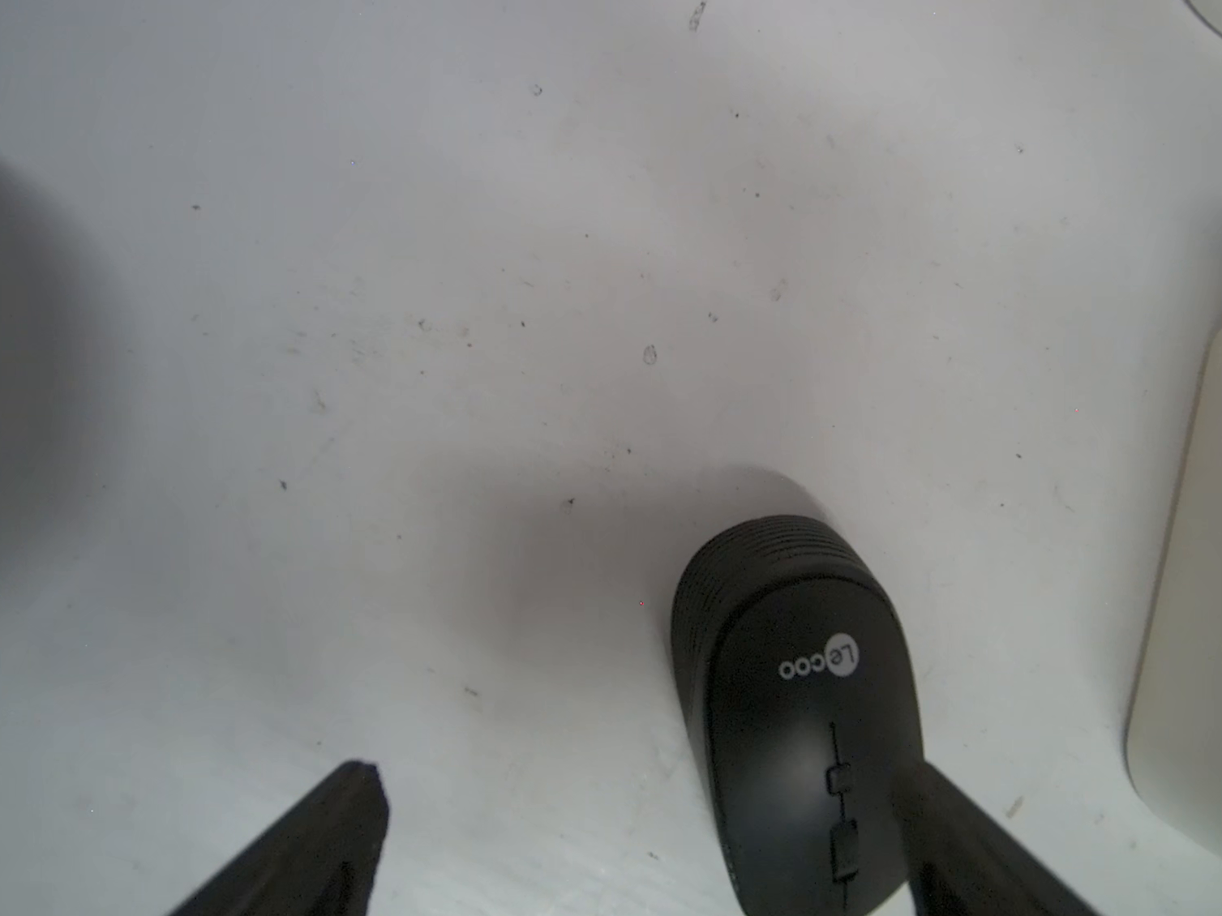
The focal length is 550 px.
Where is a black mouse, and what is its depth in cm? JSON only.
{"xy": [793, 674], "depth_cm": 12.8}
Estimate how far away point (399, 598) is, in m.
0.143
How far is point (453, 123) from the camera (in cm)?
16.2
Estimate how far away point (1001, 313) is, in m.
0.187
